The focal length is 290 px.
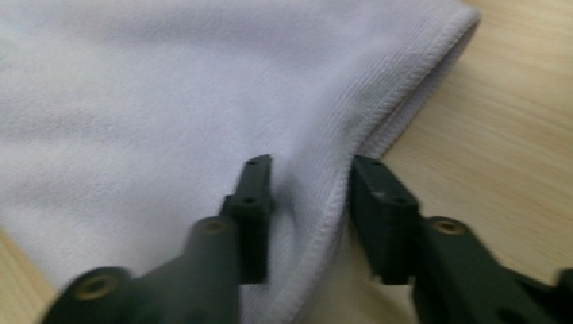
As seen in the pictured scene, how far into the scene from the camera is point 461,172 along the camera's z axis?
11.6 centimetres

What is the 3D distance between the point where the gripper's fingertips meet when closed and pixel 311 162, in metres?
0.02

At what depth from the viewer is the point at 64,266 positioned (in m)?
0.10

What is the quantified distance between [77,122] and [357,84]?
0.13 meters

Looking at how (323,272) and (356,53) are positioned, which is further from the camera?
(356,53)

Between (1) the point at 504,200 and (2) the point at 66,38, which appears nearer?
(1) the point at 504,200

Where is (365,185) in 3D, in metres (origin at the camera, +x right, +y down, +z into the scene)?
(0.021, 0.006, 0.079)

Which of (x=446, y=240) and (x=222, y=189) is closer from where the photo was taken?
(x=446, y=240)

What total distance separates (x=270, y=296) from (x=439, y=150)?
0.09 metres

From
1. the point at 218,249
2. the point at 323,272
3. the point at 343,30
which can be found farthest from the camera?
the point at 343,30

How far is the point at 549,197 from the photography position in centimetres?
10.8

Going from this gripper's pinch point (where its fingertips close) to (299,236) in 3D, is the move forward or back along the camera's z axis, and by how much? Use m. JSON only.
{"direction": "back", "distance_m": 0.024}

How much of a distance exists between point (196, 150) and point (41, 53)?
13.1cm

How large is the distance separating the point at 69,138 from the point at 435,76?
16.2 cm

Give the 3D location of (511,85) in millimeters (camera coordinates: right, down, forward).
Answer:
(100, -34, 129)

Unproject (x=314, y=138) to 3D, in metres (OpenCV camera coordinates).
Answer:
(0.009, -0.008, 0.095)

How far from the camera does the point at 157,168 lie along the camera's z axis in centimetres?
11.9

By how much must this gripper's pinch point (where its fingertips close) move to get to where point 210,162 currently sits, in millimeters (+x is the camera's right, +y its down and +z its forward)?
(-39, -6, 6)

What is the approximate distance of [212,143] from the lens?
0.12 metres

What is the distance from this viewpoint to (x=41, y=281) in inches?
4.95

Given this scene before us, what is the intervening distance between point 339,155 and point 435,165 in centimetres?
5.1

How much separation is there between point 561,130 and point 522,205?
0.129 ft

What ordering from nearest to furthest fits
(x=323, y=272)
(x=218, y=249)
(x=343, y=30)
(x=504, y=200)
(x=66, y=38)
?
(x=218, y=249)
(x=323, y=272)
(x=504, y=200)
(x=343, y=30)
(x=66, y=38)

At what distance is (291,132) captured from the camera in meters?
0.11

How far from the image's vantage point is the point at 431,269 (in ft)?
0.20

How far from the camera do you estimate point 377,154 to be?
102 mm

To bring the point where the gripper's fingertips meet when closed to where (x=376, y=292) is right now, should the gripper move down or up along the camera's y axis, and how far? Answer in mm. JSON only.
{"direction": "down", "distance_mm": 43}
